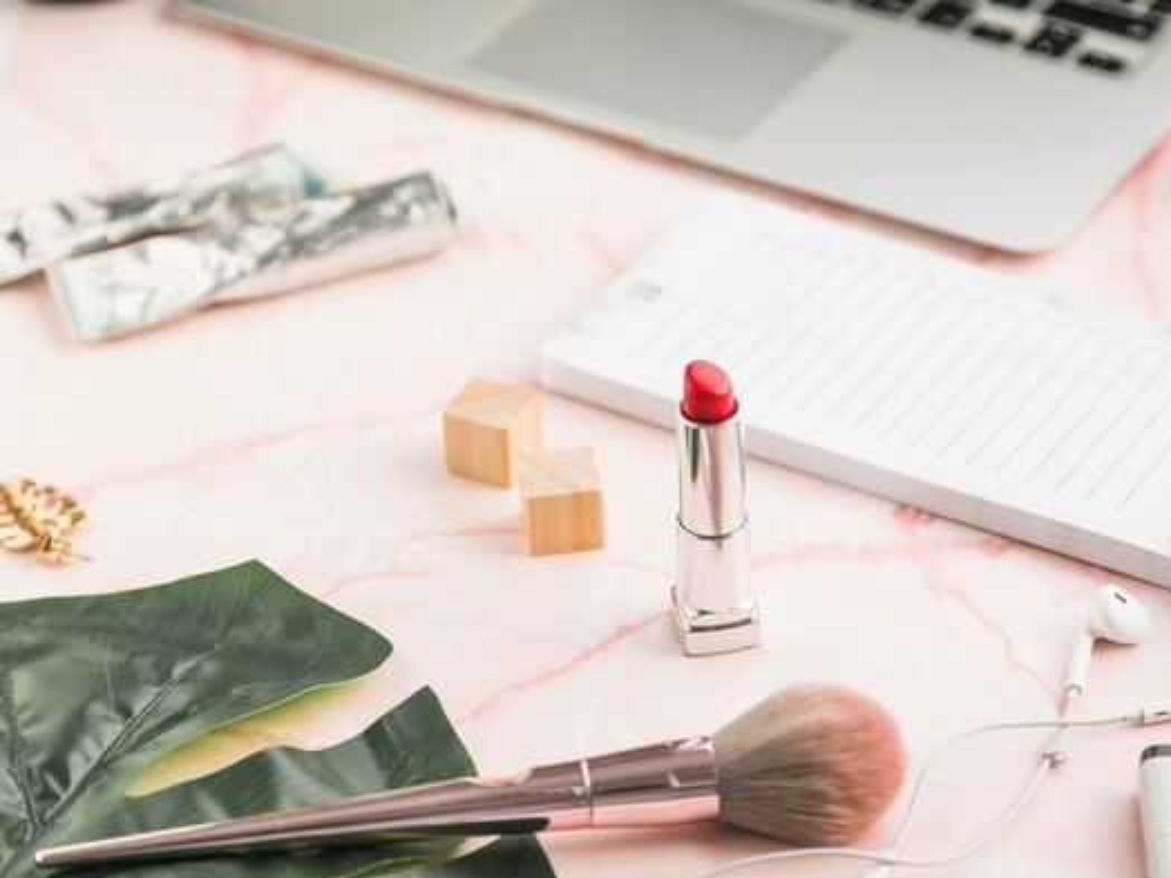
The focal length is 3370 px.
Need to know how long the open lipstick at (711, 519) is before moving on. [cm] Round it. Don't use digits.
seven centimetres
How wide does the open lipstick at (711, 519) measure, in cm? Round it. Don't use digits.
two centimetres
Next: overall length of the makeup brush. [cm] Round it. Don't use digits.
twenty-one centimetres
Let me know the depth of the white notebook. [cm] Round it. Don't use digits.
ninety-six centimetres
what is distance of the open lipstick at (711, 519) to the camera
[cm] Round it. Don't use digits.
eighty-six centimetres
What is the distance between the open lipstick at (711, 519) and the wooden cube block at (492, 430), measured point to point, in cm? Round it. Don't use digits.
nine centimetres
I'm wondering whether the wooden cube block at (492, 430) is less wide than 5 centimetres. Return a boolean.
true
